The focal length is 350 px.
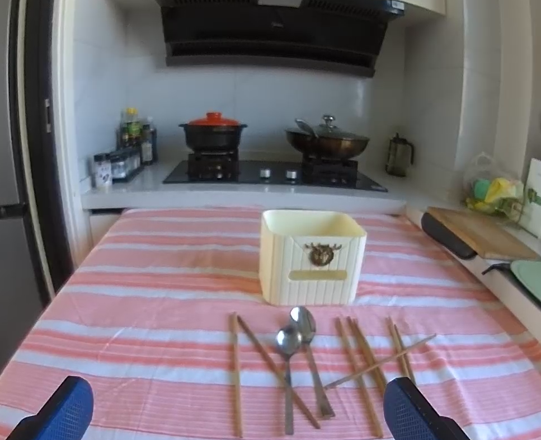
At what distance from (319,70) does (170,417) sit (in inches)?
58.89

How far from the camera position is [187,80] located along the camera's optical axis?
142.7 cm

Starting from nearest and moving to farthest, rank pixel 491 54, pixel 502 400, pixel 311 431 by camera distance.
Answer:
pixel 311 431, pixel 502 400, pixel 491 54

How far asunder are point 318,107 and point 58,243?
1.20 m

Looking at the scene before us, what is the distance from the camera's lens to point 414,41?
134.6 centimetres

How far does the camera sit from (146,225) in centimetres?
86.3

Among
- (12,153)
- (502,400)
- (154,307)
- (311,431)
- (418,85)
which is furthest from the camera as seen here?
(418,85)

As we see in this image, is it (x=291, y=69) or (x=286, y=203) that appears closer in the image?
(x=286, y=203)

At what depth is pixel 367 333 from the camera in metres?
0.50

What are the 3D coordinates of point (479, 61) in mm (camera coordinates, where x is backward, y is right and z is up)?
(-1012, 773, 616)

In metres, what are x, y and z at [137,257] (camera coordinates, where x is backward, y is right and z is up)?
(-0.687, -0.278, -0.073)

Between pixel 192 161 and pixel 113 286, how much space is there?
0.73m

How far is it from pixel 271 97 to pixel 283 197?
2.200 feet

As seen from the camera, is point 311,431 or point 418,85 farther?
point 418,85

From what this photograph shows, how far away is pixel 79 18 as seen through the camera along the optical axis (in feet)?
2.70

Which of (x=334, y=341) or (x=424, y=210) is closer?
(x=334, y=341)

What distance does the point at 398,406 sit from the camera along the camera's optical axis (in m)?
0.09

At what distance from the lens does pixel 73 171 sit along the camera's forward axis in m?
0.90

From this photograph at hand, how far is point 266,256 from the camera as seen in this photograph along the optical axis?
574 mm

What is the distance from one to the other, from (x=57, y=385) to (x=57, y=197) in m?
0.71

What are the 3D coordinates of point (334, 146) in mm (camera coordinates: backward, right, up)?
(-1190, 225, 260)

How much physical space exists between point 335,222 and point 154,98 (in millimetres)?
1151

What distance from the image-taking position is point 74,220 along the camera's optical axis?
3.048 feet
